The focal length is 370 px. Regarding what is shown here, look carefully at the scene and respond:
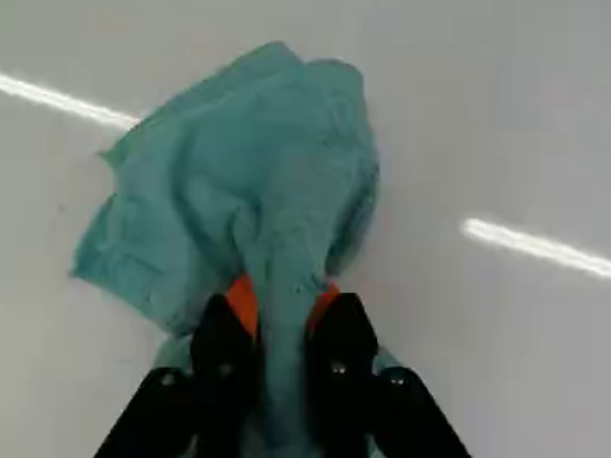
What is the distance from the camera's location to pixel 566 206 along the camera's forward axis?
23.3 centimetres

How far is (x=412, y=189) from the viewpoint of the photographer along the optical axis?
0.229 m

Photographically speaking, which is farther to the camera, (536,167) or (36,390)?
(536,167)

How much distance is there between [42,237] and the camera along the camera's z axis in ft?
0.679

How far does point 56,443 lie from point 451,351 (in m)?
0.212

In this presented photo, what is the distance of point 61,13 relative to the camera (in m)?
0.244

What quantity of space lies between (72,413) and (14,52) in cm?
23.6

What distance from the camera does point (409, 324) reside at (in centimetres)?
21.0

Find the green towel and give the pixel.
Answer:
(271,183)

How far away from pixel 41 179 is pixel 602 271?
0.336 metres

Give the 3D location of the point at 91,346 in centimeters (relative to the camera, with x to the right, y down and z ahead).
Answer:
(-11.7, 6.4, 19.5)

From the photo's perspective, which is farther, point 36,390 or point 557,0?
point 557,0

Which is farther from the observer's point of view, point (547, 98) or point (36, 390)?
point (547, 98)

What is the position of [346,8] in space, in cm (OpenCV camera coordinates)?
(2.8, -15.5, 25.8)

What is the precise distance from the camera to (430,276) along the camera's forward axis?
8.54 inches

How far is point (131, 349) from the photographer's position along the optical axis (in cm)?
19.6

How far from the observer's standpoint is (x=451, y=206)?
0.228 metres

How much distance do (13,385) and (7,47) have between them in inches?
8.64
